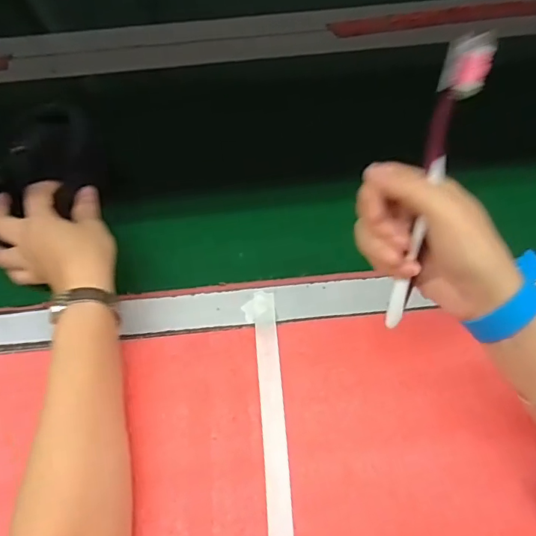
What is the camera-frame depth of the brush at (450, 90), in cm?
30.2
